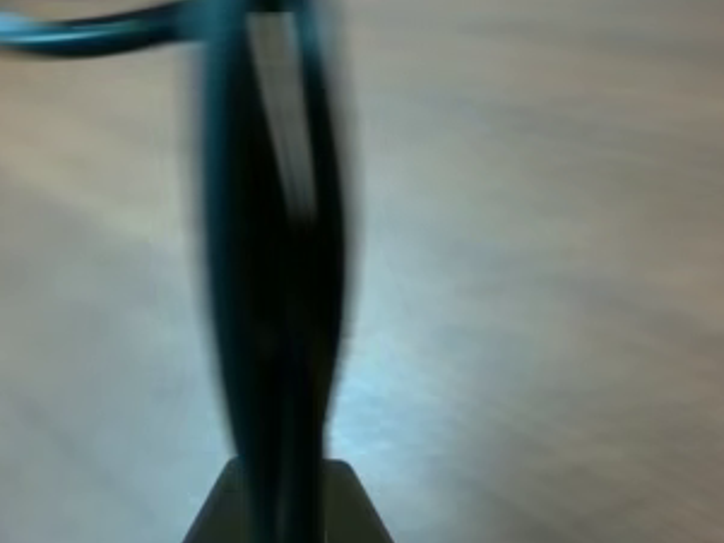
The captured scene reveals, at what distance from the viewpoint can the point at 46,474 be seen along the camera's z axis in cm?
26.7

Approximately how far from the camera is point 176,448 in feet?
0.835

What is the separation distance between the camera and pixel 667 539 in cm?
19.1

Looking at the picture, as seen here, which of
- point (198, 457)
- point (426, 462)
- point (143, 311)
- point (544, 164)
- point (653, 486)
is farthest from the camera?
point (143, 311)

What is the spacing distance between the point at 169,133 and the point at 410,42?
121 millimetres

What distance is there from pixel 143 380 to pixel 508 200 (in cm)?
14.2

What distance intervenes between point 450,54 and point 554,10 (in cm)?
4.4

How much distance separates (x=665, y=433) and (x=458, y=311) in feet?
0.225

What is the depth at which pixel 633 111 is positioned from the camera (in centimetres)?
27.1

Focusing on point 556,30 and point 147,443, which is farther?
point 556,30

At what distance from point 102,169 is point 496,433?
9.38 inches

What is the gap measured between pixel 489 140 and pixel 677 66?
2.68 inches

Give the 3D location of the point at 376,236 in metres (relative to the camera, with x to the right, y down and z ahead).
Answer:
(0.005, -0.013, 0.278)

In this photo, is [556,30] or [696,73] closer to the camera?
[696,73]

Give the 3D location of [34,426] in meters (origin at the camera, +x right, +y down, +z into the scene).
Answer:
(-0.121, 0.057, 0.282)

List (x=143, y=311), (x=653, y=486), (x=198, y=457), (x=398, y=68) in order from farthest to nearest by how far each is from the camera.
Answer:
(x=398, y=68)
(x=143, y=311)
(x=198, y=457)
(x=653, y=486)

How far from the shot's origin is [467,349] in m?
0.239

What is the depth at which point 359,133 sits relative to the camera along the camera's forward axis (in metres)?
0.314

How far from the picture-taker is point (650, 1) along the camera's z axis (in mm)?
300

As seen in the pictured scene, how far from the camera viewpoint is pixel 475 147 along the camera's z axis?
0.941 feet

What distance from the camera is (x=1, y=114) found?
442 mm

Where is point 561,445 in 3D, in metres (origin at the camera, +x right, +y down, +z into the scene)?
(0.051, 0.045, 0.212)

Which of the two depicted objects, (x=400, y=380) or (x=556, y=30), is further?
(x=556, y=30)
